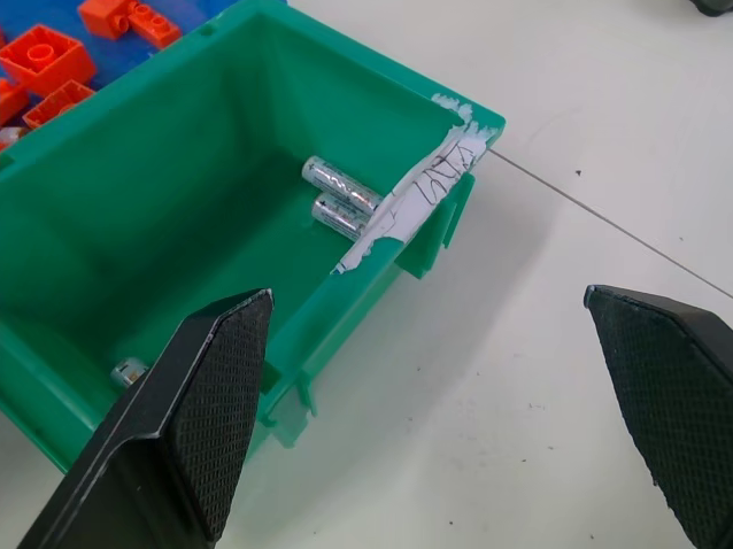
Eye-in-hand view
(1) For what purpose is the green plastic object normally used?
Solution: Storing and sorting small items
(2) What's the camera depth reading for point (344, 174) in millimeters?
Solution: 238 mm.
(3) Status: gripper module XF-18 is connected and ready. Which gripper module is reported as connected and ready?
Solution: XF-18
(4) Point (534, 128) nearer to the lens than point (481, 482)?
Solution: No.
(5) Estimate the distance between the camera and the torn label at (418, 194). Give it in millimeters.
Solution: 163 mm.
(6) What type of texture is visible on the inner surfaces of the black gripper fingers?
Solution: A fine, grid-like texture
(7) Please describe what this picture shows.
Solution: A robot gripper is positioned over a pale surface beside a green plastic bin containing several batteries, with orange toy bricks on a blue surface in the corner.
